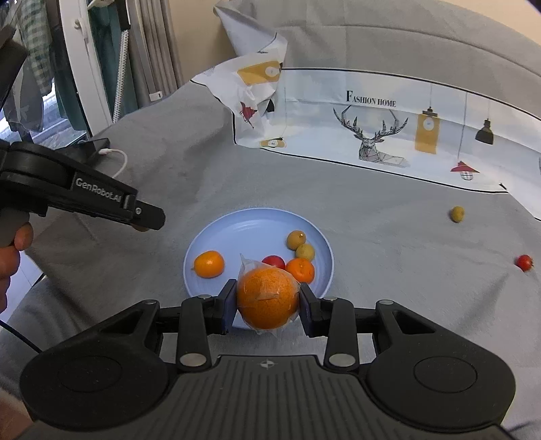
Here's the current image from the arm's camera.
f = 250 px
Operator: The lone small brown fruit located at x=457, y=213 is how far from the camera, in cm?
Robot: Maybe 35.8 cm.
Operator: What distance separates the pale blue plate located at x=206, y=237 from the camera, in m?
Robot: 0.359 m, roughly.
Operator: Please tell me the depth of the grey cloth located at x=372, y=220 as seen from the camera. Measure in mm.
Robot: 391 mm.
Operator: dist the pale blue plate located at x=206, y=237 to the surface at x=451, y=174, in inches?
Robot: I get 20.8 in.
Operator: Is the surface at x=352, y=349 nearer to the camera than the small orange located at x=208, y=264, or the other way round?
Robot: The surface at x=352, y=349 sits closer.
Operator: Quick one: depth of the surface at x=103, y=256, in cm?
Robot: Maybe 28.7 cm.
